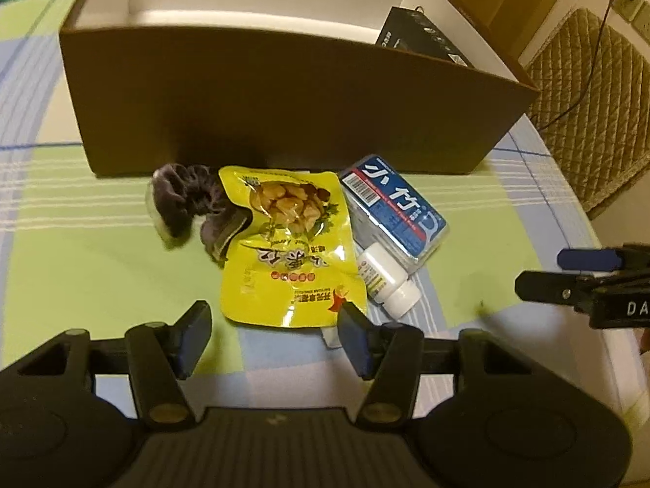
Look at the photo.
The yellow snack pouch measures 74 mm across.
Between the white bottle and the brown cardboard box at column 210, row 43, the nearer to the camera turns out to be the brown cardboard box.
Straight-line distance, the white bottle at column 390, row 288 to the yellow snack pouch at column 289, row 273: 65 mm.
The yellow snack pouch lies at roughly 208 mm from the camera.
